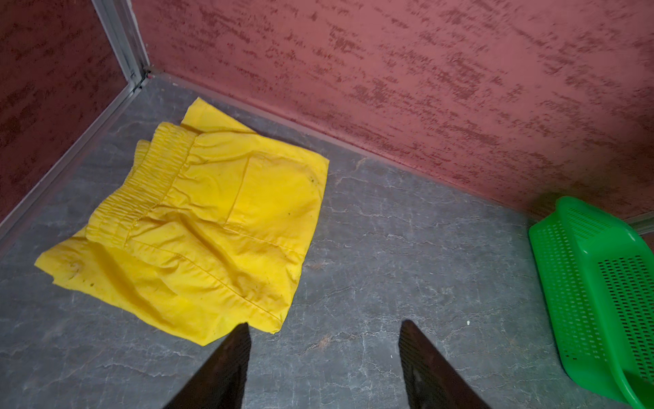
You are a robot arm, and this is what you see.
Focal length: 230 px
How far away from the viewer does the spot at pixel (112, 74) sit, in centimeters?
about 41.3 centimeters
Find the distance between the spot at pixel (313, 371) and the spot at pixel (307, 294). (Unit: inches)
about 3.6 inches
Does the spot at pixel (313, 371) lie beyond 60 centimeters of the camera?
no
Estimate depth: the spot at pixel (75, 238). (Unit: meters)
about 0.275 meters
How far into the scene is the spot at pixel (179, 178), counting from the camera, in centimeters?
about 32.4 centimeters
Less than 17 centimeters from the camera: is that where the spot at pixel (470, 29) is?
no
